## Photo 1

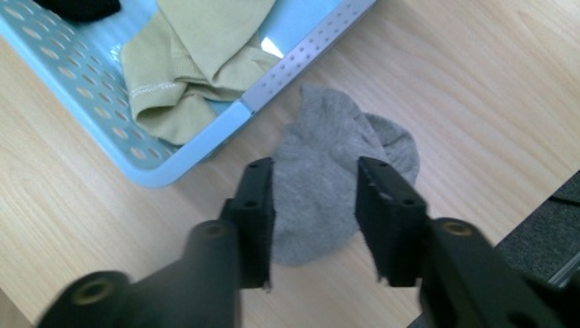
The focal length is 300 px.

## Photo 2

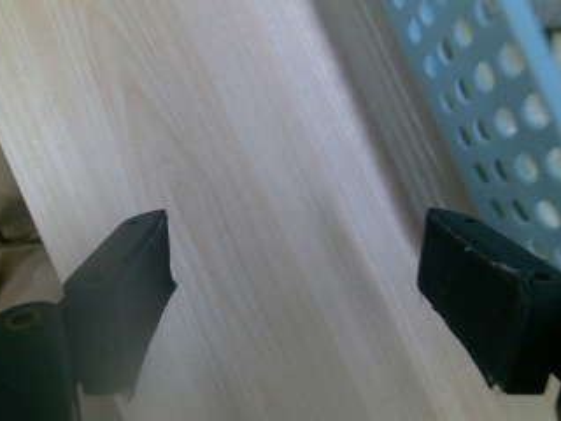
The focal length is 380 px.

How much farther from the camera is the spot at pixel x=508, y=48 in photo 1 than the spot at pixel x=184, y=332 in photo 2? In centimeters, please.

3.5 cm

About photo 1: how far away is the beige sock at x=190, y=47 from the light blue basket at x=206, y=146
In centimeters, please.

10.4 cm

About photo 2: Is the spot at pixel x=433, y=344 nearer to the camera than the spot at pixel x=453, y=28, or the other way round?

The spot at pixel x=453, y=28

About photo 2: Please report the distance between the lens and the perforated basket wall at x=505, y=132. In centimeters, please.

11.8 cm

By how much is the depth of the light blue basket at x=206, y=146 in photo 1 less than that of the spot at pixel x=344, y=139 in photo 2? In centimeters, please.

3.1 cm

